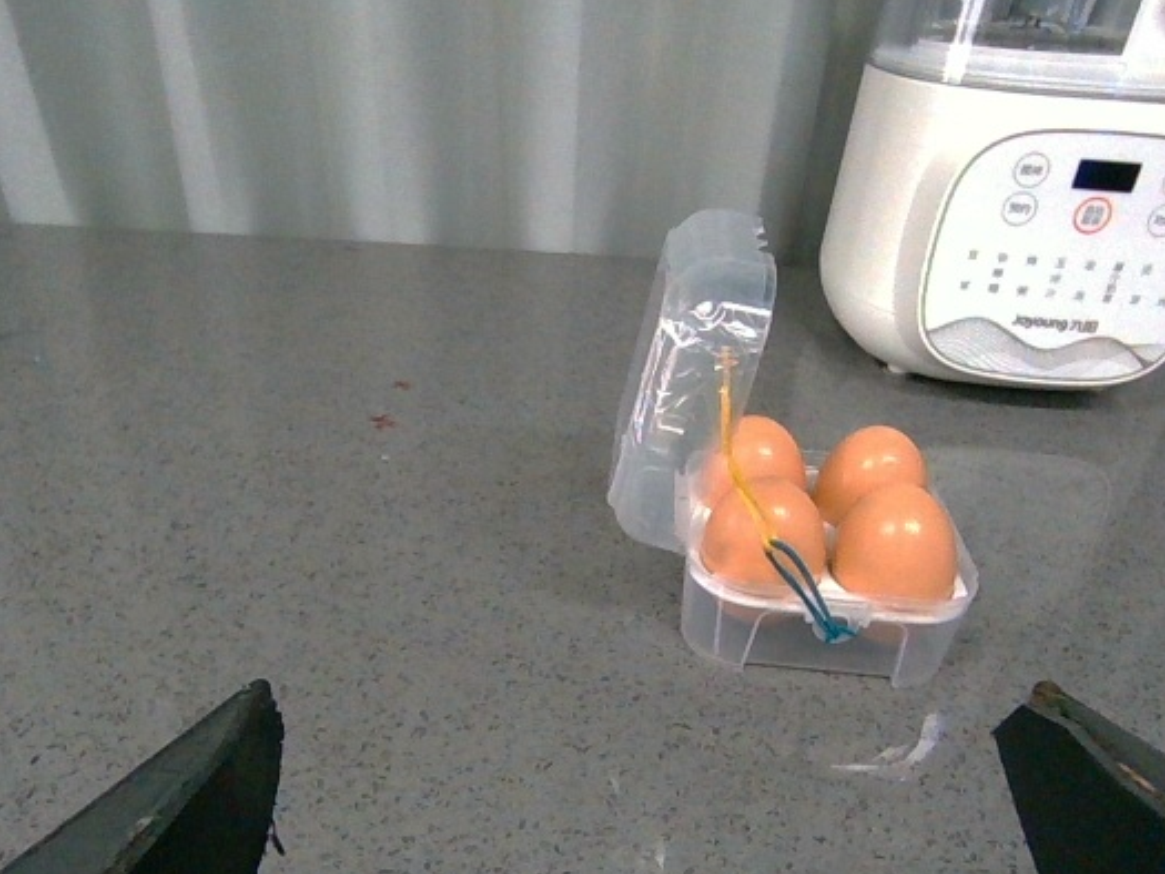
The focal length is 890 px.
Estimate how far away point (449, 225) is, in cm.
74.9
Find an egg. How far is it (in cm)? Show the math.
Position in the image: (897, 542)
Edge pixels: (838, 534), (955, 547)
Apparent size = sqrt((955 - 838)^2 + (547 - 534)^2) = 118 px
Real size ≈ 3.8 cm
Depth = focal length * real size / apparent size = 890 * 3.8 / 118 = 28.7 cm
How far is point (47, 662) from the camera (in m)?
0.301
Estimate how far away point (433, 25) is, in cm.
67.0
